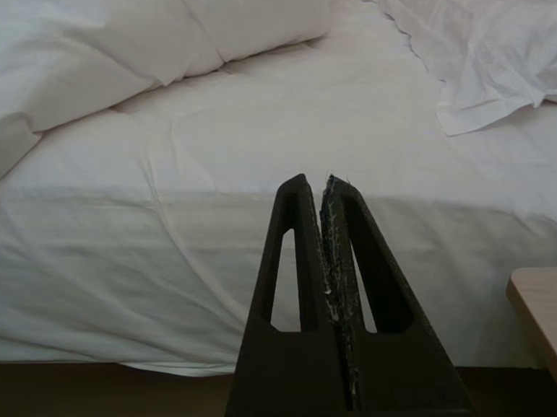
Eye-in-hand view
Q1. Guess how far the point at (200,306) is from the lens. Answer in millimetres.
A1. 501 mm

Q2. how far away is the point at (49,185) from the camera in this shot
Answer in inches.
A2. 18.5 in

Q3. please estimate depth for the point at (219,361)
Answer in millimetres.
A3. 545 mm

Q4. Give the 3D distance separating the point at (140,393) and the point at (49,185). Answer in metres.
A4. 0.351 m

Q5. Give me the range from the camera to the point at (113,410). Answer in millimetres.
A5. 694 mm

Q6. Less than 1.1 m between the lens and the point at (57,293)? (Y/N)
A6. Y

